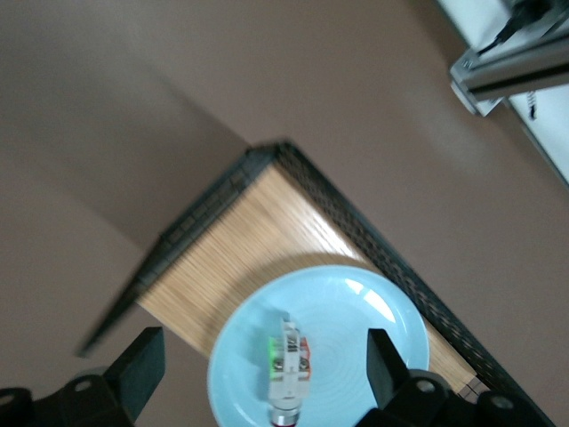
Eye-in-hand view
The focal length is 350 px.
The distance from the camera to the plate at pixel x=356, y=311 comes out to 28.5 centimetres.
Between the red button at pixel x=289, y=370 and pixel x=51, y=247, the object deeper in the scene is pixel x=51, y=247.
Of pixel x=518, y=335 and pixel x=115, y=367, the camera is farther from pixel x=518, y=335.
The depth at pixel x=304, y=344 is 28.3 centimetres.
Pixel x=52, y=355 is at a depth of 41.4 centimetres.
A string stretched from the red button at pixel x=289, y=370 to pixel x=52, y=355 would measure 32.2 centimetres.
In the real scene, pixel x=518, y=335 and the plate at pixel x=356, y=311 are separated by 39.2 centimetres, point to point.
Pixel x=149, y=99 sits 38.1 centimetres from the camera.
